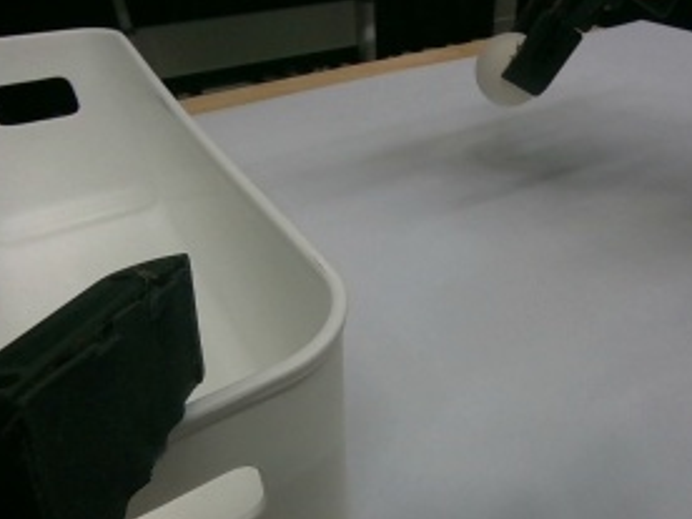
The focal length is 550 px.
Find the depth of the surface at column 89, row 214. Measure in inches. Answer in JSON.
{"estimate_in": 13.0}
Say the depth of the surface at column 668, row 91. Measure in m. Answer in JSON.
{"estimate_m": 0.454}
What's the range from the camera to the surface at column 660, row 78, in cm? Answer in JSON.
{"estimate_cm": 48.1}
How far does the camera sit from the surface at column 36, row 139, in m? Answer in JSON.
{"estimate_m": 0.312}
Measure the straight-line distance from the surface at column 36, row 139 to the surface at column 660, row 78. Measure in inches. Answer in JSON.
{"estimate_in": 19.8}
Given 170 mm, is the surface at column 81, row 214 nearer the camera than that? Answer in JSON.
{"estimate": false}
